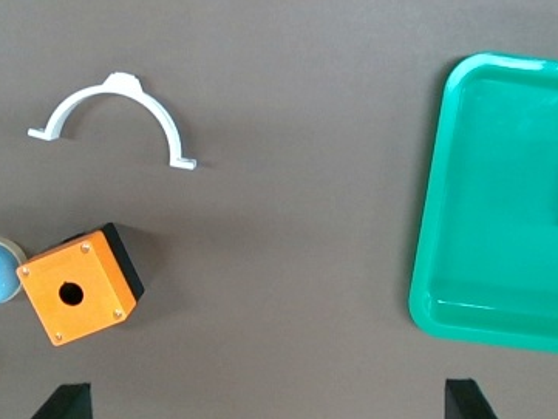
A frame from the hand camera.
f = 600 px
Query: The green tray at column 458, row 265 — how far ahead of the fingertips along the approach axis?
Result: approx. 39.8 centimeters
Query: how far left-right is the green tray at column 458, row 265 relative to the hand
Result: 15.7 centimeters to the right
